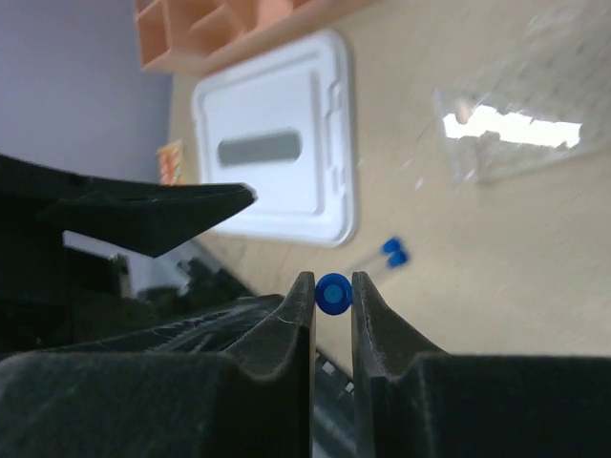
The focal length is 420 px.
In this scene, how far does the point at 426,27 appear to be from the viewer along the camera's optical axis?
0.341 meters

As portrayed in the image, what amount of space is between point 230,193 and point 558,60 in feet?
0.783

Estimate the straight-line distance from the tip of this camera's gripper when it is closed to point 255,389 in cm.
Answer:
10.7

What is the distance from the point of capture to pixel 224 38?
1.719 ft

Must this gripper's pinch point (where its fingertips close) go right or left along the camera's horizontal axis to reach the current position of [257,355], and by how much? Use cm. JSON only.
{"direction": "left", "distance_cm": 1.9}

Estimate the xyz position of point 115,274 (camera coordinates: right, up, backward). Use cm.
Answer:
(-10.4, -2.5, -23.7)

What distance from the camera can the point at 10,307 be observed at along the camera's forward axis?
0.565ft

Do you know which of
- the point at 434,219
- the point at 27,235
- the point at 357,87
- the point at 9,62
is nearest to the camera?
the point at 27,235

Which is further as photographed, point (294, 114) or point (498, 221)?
point (294, 114)

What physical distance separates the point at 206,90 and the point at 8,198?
1.442 feet

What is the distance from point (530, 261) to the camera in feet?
0.984

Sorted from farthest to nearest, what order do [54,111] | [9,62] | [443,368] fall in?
[54,111]
[9,62]
[443,368]

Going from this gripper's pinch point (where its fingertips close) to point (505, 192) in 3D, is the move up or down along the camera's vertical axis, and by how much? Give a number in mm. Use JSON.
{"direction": "up", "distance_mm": 46}

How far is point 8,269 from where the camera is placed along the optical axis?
6.87 inches

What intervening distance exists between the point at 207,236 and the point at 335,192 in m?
0.300

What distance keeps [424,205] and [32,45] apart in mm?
580

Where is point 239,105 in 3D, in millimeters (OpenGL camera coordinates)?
(-81, 154, -526)

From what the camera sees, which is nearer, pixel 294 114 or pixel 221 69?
pixel 294 114

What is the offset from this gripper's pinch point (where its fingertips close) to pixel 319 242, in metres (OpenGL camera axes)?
(0.005, 0.003, -0.300)

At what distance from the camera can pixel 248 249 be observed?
0.575 meters

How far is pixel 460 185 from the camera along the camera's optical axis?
335mm

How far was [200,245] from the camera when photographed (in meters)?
0.673

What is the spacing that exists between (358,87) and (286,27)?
0.102m

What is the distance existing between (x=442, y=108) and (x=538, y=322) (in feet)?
0.616

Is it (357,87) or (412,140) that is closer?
(412,140)

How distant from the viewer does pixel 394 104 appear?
0.373m

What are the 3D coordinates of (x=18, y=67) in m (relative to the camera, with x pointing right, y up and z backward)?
(-0.390, 0.221, -0.598)
